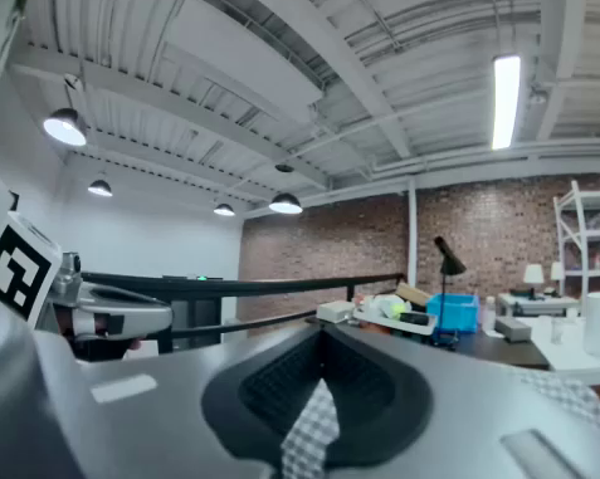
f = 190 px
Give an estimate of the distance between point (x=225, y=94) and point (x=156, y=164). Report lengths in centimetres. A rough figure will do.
about 255 cm
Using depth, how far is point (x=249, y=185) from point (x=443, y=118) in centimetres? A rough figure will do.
about 461 cm
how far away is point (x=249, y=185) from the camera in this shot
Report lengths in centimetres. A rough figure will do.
about 508 cm
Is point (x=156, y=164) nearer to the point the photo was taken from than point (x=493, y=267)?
no
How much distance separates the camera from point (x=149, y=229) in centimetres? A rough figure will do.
about 473 cm
